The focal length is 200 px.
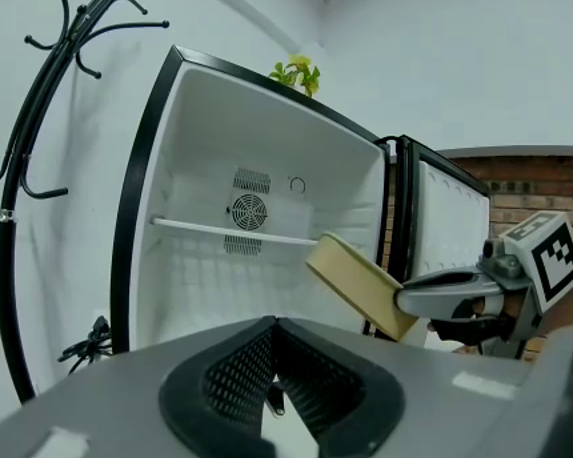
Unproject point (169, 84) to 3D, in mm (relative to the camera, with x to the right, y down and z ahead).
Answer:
(-134, -169, 181)

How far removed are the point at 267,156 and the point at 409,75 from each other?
87.8 centimetres

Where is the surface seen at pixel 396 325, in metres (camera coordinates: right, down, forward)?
(0.122, 0.106, 0.197)

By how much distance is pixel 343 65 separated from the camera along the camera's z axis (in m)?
0.985

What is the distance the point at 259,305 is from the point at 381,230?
323 mm

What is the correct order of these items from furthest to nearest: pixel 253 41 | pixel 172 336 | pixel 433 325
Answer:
pixel 253 41 > pixel 172 336 > pixel 433 325

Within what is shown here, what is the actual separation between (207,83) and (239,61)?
0.793 metres

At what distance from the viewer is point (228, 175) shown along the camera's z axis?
42.6cm

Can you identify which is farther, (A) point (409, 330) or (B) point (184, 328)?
(B) point (184, 328)

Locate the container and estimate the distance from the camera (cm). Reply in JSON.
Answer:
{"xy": [359, 282], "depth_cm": 21.4}

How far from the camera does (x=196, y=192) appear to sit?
393 millimetres

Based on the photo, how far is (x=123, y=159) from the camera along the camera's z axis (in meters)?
0.481

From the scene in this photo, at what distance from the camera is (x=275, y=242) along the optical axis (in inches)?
19.28

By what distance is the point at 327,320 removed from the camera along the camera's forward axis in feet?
1.468

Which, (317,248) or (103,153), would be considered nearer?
(317,248)

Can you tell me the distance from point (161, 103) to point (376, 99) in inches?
39.77

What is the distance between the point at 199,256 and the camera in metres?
0.403

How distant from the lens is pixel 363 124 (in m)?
0.883
